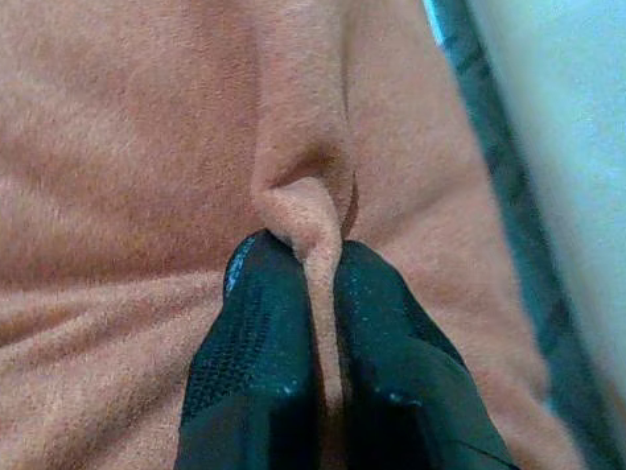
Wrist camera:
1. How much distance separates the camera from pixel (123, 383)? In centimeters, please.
Its depth is about 8.0 centimeters.
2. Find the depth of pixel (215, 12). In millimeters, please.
Depth: 101 millimeters.
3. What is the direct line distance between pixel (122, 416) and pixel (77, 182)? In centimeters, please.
Somewhere around 4.1 centimeters.
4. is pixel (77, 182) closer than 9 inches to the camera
Yes.
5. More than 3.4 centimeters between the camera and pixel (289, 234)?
Yes.
